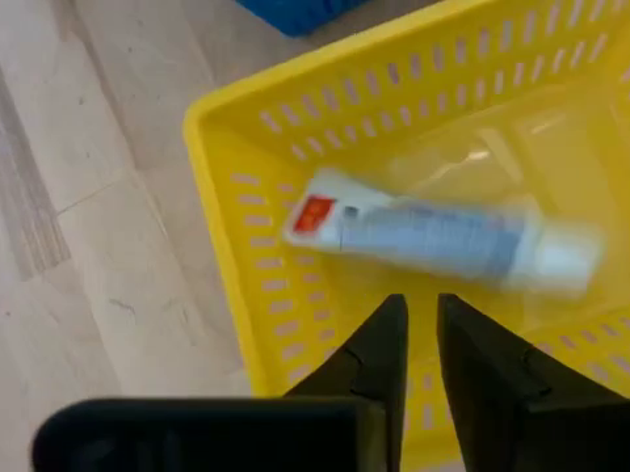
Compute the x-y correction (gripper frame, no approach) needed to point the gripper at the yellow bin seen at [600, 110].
right 2.7 inches, then up 1.8 inches

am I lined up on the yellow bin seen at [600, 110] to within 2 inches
no

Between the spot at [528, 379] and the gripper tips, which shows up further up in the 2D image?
the gripper tips

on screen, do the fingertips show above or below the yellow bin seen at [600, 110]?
below

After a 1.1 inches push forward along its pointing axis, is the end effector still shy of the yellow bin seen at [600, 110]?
yes

